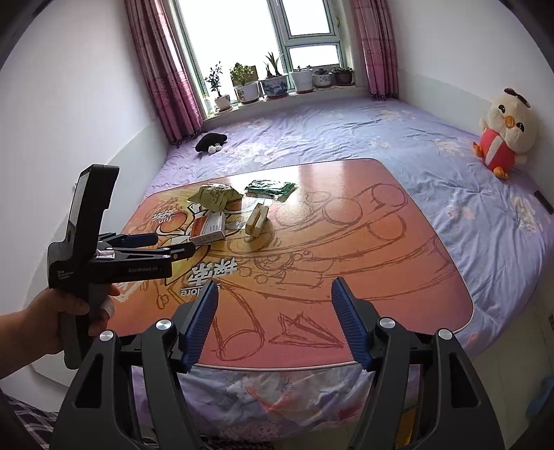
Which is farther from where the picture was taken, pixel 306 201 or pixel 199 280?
pixel 306 201

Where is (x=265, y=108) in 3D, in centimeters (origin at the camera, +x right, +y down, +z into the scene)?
(-9.5, -101.3, 161.5)

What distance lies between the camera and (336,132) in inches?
46.18

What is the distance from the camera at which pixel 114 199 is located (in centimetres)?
79.8

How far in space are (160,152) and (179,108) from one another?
38.3 cm

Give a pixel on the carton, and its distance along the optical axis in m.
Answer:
(208, 227), 0.302 m

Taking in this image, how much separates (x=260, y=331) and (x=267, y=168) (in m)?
0.907

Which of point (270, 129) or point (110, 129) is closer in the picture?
point (110, 129)

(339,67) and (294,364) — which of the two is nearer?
(294,364)

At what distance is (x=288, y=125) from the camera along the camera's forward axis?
55.22 inches

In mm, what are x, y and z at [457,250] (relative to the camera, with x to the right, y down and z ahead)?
(531, 66, 453)

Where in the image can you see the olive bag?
(215, 196)

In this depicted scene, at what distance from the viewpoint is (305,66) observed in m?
1.460

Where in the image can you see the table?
[381,277]

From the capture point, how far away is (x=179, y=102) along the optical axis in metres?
1.316

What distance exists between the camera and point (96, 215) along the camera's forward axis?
129mm

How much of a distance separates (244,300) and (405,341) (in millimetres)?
183

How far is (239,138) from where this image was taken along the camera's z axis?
1.385 m

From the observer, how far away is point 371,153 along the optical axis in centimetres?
93.0

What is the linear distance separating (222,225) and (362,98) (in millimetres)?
1939
